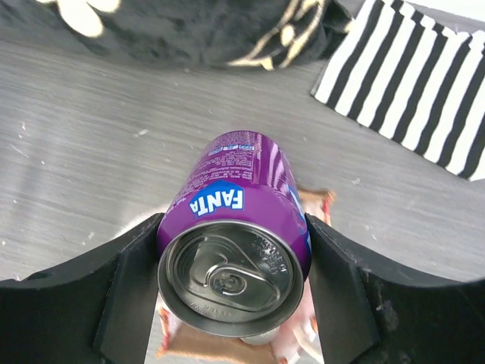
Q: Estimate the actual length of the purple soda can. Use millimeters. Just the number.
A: 102
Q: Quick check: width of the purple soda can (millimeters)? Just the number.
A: 60
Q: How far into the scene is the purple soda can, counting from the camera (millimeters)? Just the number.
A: 106
